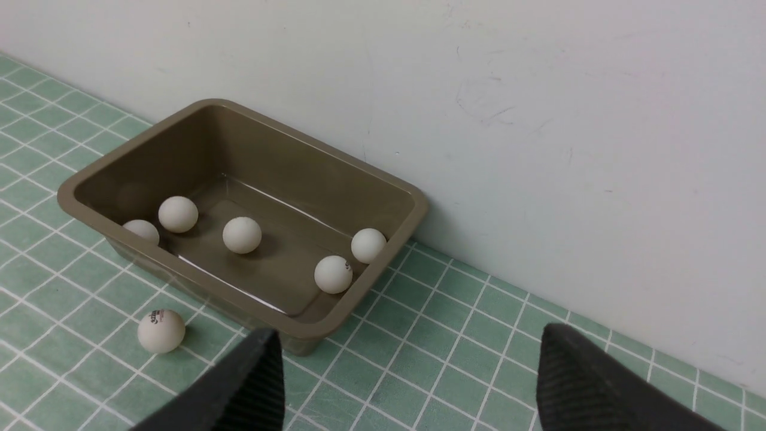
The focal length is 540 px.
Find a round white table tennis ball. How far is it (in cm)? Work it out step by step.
Location: (160, 327)
Opposite edges: (161, 309), (161, 352)
Size in pixels = 352 - 309 = 43 px
True size ≈ 3.8 cm
Distance = focal length × true size / size in pixels = 540 × 3.8 / 43 = 47.7 cm
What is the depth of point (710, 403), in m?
0.56
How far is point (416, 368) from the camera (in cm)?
53.0
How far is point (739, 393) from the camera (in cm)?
57.0
